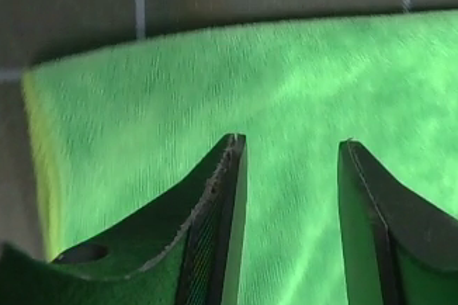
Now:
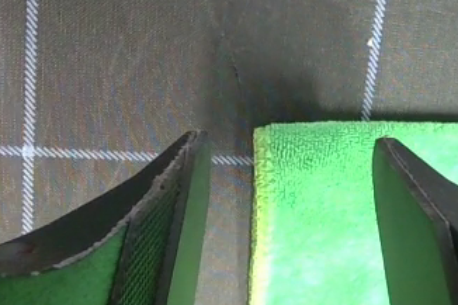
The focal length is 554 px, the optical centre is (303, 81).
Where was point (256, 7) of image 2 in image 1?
out of view
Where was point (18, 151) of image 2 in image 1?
out of view
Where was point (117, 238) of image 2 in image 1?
on the gripper
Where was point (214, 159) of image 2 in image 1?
out of view
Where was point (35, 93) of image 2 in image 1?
out of view
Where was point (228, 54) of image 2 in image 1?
out of view
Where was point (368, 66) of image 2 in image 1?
out of view
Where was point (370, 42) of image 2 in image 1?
out of view
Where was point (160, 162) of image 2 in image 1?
on the gripper
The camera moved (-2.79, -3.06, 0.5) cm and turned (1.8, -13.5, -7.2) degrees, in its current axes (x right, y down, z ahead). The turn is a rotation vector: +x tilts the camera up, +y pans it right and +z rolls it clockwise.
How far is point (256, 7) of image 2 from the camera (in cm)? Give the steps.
In image 1: out of view, so can't triangulate
Estimated depth ≈ 17.0 cm
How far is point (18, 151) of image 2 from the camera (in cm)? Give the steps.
In image 1: out of view, so can't triangulate
Estimated depth ≈ 16.6 cm
